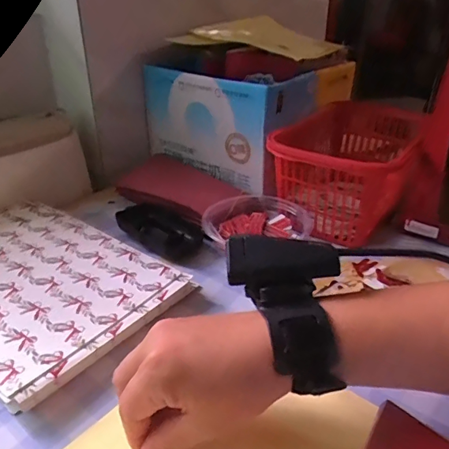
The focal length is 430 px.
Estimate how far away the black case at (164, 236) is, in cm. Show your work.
Edge pixels: (120, 210), (196, 253)
True size ≈ 9.9 cm
Size in pixels = sqrt((196 - 120)^2 + (253 - 210)^2) = 87 px
Distance = focal length * true size / size in pixels = 430 * 9.9 / 87 = 48.9 cm
